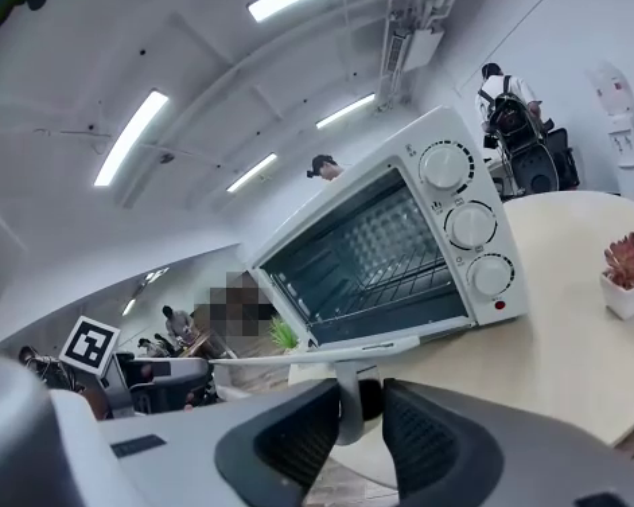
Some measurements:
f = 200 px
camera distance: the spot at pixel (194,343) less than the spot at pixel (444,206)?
Nope
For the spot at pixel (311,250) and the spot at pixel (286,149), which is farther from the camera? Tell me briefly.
That's the spot at pixel (286,149).
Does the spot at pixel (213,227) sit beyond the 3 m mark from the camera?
Yep
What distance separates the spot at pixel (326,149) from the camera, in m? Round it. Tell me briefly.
That's 4.9 m.
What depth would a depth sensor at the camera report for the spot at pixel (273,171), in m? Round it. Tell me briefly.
Maybe 5.2 m.
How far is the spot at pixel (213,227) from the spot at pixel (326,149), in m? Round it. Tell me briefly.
About 3.3 m, straight-line.
